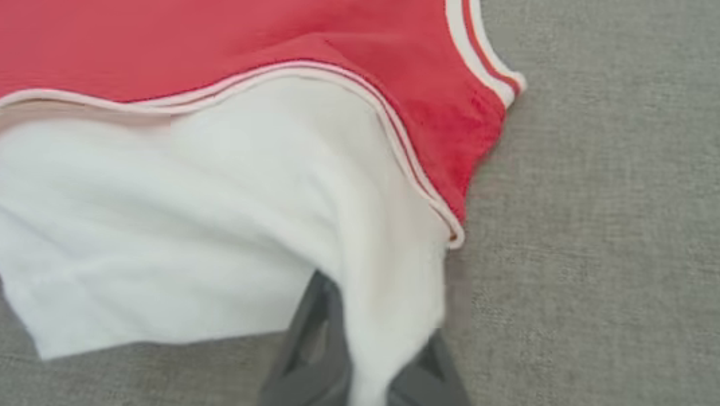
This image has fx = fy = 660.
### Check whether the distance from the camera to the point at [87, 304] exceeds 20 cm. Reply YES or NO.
NO

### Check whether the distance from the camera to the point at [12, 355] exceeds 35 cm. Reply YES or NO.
NO

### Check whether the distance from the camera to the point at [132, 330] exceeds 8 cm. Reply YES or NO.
YES

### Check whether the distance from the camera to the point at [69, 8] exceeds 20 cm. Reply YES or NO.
YES

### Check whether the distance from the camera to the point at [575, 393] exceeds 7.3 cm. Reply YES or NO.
YES

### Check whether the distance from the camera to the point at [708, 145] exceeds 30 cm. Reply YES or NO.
NO

